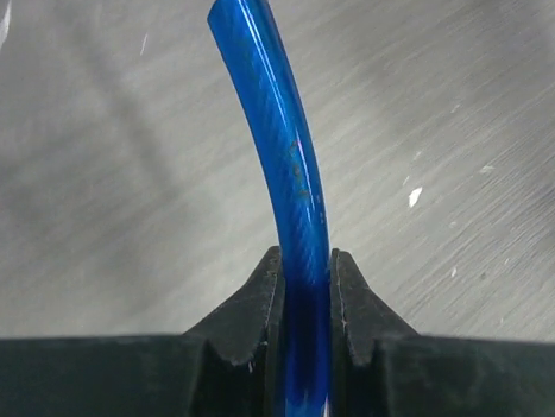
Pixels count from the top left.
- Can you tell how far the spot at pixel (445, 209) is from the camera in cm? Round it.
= 31
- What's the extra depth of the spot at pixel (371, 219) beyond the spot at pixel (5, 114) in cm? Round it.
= 7
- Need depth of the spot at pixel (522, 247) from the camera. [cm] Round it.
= 34
